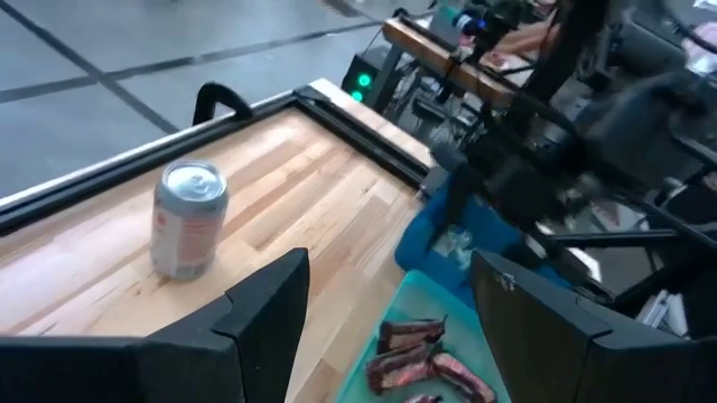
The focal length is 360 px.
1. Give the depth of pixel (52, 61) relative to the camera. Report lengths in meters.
1.81 m
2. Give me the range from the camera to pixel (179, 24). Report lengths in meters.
2.62 m
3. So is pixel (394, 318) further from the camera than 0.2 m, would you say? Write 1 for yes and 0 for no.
1
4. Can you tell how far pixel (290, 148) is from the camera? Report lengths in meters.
0.64 m
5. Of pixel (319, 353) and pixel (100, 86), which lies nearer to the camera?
Pixel (319, 353)
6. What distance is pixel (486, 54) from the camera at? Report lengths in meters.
1.73 m
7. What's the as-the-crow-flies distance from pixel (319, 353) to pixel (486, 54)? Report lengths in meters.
1.72 m
